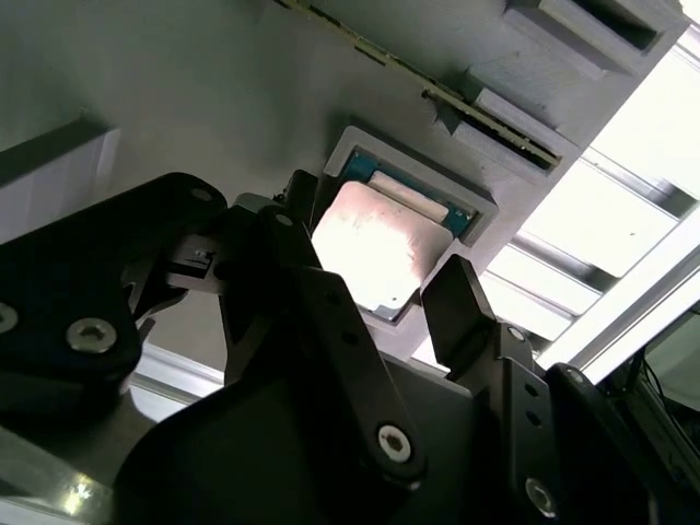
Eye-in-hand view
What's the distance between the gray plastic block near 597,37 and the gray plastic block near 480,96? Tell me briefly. Somewhere around 30 mm.
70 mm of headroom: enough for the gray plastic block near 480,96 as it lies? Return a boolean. True
